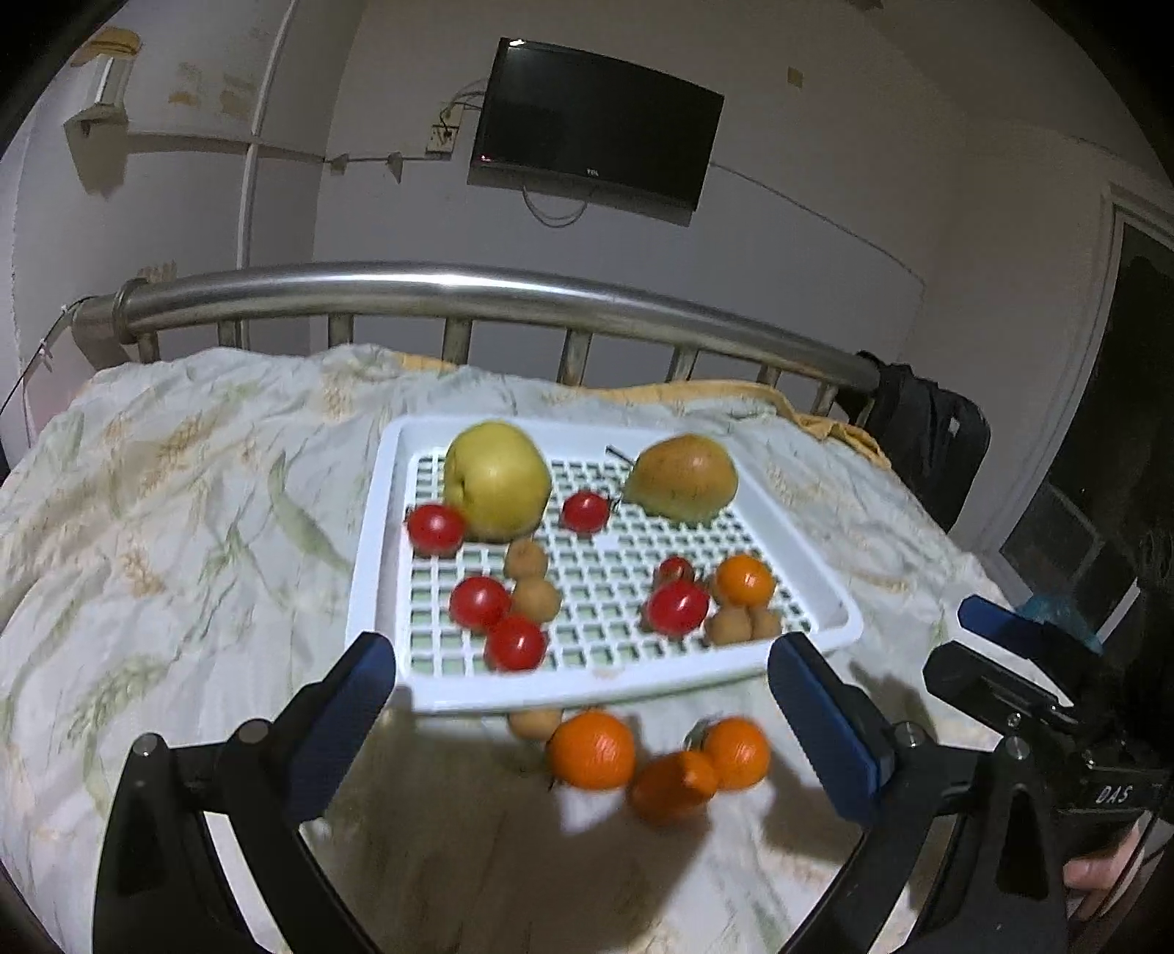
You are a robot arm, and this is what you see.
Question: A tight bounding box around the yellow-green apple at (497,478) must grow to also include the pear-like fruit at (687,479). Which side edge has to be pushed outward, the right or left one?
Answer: right

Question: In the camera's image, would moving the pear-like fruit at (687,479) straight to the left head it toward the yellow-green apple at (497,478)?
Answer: yes

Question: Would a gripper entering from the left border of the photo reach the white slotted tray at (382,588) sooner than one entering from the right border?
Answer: yes

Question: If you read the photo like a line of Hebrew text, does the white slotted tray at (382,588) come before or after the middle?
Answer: after

